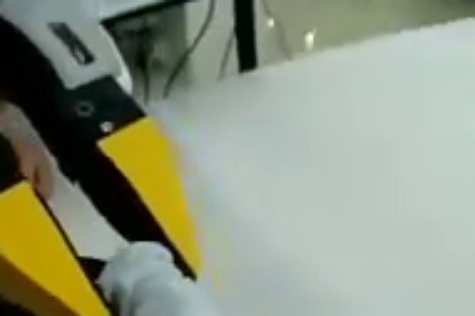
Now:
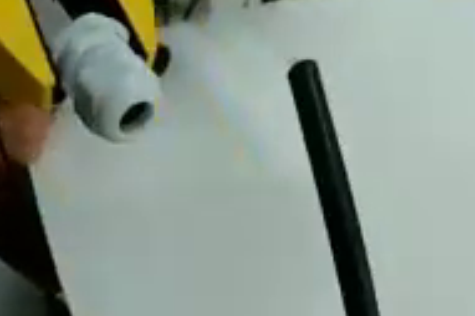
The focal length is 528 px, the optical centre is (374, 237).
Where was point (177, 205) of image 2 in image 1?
hidden
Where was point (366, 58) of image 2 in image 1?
[349, 123]
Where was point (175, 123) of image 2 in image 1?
hidden
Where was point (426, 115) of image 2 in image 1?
[411, 180]
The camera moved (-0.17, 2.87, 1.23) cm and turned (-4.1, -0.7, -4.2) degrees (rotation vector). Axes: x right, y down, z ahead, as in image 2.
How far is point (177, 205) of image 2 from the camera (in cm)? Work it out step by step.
Same point in image 1: hidden, so can't triangulate
Depth: about 38.7 cm
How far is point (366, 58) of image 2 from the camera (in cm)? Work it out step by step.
Same point in image 1: (349, 123)
Lens distortion: too large to triangulate
Depth: about 58.8 cm
